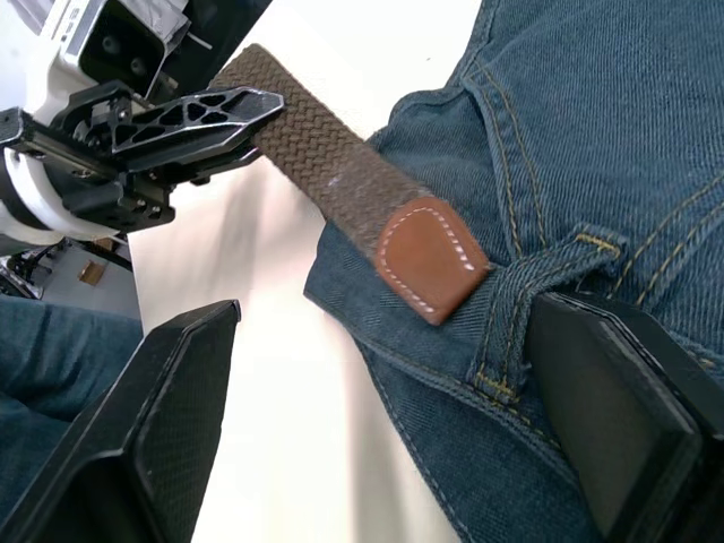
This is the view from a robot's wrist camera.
[request] What's the distance to point [212, 399] from the camera position?
(A) 3.2 inches (B) 1.5 inches (C) 13.1 inches (D) 6.4 inches
[reply] A
[request] Tell me the distance from the viewpoint to point [476, 274].
(A) 4.5 inches (B) 2.2 inches
[reply] A
[request] dist point [368, 196] to point [522, 27]?
(A) 10.0 inches (B) 15.3 inches (C) 6.6 inches (D) 4.3 inches
[reply] D
[request] How far is point [523, 306] from me, looking through this camera?
(A) 5.4 inches (B) 7.7 inches (C) 3.8 inches
[reply] C
[request] Can you tell how far point [394, 233] is from the camera?
(A) 3.5 inches (B) 5.1 inches (C) 2.3 inches (D) 7.6 inches
[reply] B
[request] Which has the lower depth value, point [696, 79] or point [522, 27]?
(A) point [522, 27] (B) point [696, 79]
[reply] B
[request] Give the depth of point [368, 196] relative to the camera.
(A) 10.0 inches (B) 5.6 inches (C) 3.2 inches
[reply] B
[request] Distance between point [696, 79] and point [212, 399] please
(A) 5.4 inches (B) 2.7 inches
[reply] A
